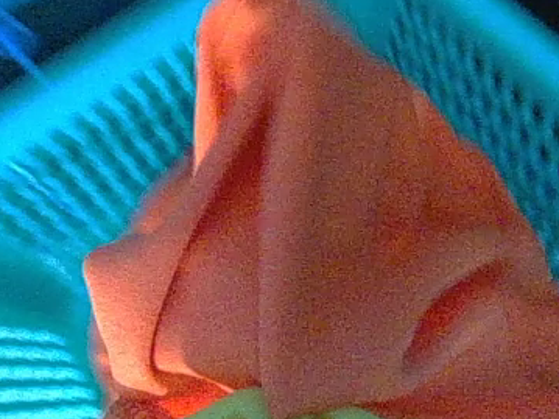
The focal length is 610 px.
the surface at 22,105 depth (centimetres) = 24.2
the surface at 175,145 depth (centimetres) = 28.7
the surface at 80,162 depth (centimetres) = 26.4
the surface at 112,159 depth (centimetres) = 27.5
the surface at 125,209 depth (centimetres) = 29.7
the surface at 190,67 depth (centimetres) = 26.3
